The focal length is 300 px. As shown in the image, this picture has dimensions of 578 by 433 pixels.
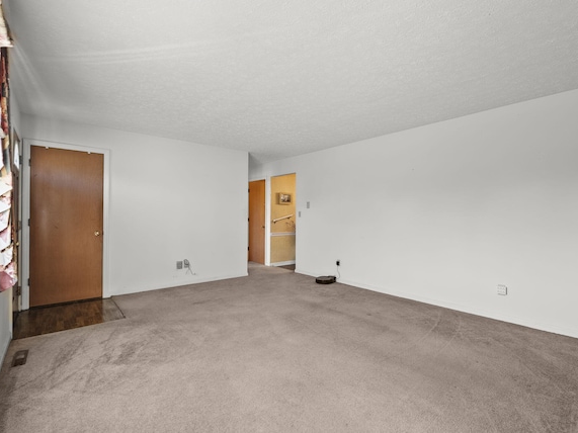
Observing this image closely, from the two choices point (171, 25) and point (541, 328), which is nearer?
point (171, 25)

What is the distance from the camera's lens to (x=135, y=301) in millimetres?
4263

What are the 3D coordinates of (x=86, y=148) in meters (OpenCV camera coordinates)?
(-2.88, -0.98, 4.41)

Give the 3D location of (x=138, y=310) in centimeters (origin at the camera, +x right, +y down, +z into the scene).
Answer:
(-191, 119, 391)

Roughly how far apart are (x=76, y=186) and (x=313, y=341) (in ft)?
12.8

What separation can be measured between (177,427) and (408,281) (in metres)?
3.54

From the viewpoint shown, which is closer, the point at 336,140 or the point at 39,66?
the point at 39,66

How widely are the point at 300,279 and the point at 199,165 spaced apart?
278 centimetres

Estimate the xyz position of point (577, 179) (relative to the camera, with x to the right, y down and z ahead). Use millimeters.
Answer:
(2929, -375, 2910)

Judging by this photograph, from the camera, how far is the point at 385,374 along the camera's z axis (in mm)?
2283

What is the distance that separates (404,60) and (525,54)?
942mm

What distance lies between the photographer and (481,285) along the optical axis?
141 inches

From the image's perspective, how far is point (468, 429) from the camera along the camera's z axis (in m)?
1.69

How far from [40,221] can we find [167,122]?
2.10m

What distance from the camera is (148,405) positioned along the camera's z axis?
198 cm

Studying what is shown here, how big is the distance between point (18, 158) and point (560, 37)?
5.42 meters

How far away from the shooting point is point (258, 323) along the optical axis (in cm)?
340

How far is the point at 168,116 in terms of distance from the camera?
13.0 ft

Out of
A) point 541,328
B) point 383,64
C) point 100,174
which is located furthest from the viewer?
point 100,174

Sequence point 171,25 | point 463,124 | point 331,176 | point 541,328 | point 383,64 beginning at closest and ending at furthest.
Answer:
1. point 171,25
2. point 383,64
3. point 541,328
4. point 463,124
5. point 331,176

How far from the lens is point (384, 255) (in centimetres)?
468

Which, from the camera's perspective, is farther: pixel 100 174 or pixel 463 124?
pixel 100 174

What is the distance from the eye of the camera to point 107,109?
147 inches
